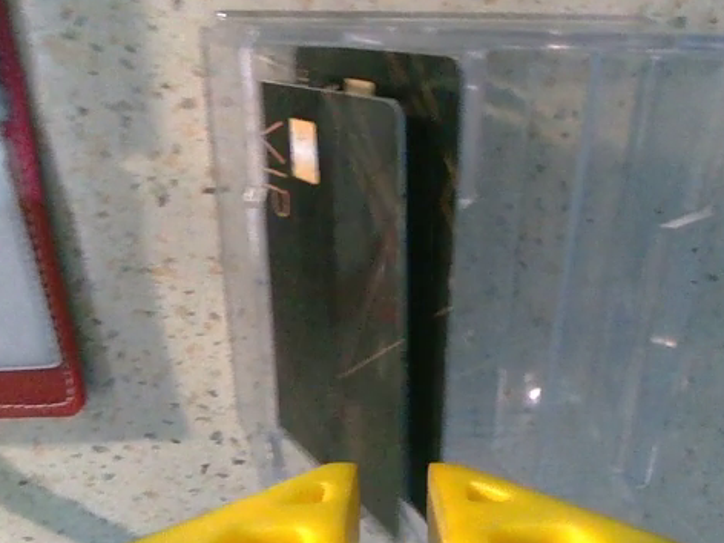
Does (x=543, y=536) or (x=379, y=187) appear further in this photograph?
(x=379, y=187)

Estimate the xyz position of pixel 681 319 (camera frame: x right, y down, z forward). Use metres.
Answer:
(0.083, 0.013, 0.151)

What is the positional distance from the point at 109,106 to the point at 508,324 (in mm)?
108

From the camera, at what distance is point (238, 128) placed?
0.14 meters

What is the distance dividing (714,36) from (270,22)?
9.5cm

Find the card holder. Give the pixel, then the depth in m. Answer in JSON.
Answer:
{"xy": [46, 279], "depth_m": 0.146}

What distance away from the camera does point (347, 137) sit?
9.8cm

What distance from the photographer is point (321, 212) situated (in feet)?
0.36

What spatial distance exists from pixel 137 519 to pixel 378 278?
0.430 ft

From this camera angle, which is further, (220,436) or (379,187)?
(220,436)

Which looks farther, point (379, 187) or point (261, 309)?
point (261, 309)

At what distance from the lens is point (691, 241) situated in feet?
0.47

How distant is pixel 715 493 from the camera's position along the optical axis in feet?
0.57

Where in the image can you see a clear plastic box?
(628,279)

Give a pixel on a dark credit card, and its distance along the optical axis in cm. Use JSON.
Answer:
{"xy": [338, 293], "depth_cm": 11.2}

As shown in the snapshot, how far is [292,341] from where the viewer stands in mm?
129

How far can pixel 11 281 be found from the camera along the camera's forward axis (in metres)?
0.14

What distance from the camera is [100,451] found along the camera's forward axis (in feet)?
0.57

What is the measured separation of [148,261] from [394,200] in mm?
82

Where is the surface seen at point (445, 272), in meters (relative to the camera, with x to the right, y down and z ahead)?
(0.013, 0.000, 0.093)
